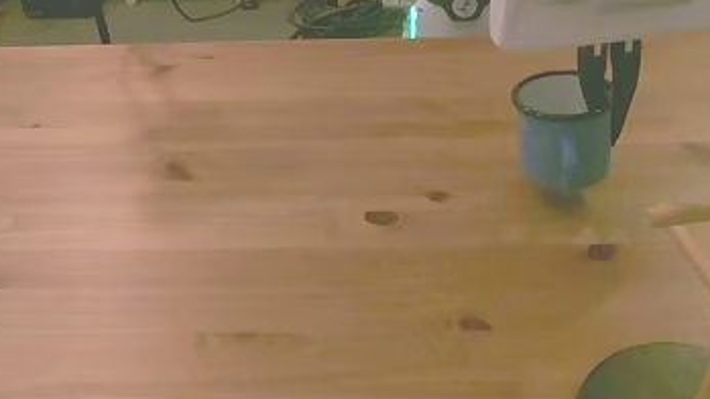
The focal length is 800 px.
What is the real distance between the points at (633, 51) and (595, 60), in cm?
3.3
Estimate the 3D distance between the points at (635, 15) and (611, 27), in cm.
2.2
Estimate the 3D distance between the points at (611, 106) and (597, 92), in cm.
2.3
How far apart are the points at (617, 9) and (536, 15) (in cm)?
6.8
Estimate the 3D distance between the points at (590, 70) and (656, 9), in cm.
7.2
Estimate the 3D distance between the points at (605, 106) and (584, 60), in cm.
4.7
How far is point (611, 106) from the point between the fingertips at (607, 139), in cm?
3.3
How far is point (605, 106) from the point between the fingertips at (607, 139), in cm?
3.8
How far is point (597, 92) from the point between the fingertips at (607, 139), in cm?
5.3
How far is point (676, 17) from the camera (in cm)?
66.5
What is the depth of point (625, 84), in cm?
68.9
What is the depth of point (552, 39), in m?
0.665
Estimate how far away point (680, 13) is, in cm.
66.4
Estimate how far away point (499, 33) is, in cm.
66.0
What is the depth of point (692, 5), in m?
0.662
